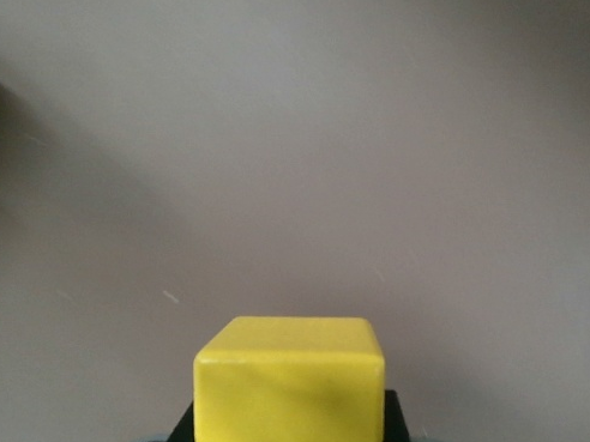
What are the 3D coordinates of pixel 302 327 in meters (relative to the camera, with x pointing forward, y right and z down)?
(0.152, 0.003, 0.035)

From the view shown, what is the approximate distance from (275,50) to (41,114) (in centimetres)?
21.9

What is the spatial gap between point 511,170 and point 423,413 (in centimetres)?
23.3

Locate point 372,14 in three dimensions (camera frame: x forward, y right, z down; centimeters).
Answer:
(39.9, 6.6, -17.5)

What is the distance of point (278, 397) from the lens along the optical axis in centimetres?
12.0

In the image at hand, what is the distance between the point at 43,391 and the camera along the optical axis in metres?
0.45

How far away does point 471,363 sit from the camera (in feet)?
1.32

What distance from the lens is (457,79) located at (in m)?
0.39

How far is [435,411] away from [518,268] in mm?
150

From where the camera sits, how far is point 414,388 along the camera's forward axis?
1.342 feet

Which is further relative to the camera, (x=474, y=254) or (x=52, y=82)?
(x=52, y=82)

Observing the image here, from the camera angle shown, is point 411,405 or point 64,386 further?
point 64,386

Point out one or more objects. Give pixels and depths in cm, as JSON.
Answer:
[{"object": "block", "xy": [287, 425], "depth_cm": 12.0}]

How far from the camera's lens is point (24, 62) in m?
0.44

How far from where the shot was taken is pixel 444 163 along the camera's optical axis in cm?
39.7

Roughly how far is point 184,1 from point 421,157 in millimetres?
246

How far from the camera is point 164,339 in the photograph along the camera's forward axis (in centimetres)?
43.6
